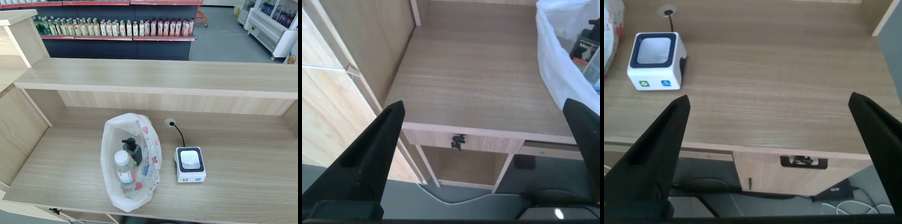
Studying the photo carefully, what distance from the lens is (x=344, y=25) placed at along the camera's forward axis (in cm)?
33.7

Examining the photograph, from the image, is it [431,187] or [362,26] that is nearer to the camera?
[362,26]

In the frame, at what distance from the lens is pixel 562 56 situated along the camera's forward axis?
0.37 metres

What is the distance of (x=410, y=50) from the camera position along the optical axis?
1.801ft

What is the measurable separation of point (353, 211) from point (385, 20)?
18.31 inches

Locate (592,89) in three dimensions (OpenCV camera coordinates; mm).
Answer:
(235, -37, 324)

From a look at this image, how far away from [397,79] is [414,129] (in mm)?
126

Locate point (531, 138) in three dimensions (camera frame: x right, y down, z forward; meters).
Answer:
(0.166, 0.054, 0.407)

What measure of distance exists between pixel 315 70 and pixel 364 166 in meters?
0.37

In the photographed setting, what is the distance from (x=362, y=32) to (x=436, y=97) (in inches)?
7.33

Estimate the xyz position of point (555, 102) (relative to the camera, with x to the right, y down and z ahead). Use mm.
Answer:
(229, -21, 435)

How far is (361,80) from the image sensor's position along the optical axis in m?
0.41

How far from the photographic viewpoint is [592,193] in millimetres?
979

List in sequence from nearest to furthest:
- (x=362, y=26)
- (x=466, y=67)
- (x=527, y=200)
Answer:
(x=362, y=26)
(x=466, y=67)
(x=527, y=200)

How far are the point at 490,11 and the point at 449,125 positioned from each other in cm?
43.2

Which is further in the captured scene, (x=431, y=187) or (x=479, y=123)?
(x=431, y=187)

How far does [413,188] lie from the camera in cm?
104.4

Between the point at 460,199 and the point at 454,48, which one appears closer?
the point at 454,48

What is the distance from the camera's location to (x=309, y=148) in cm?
80.7

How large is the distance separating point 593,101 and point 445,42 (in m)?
0.39

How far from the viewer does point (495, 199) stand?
0.99 metres

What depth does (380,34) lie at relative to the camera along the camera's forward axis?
1.450 ft

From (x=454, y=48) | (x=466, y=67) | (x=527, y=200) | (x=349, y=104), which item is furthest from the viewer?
(x=527, y=200)
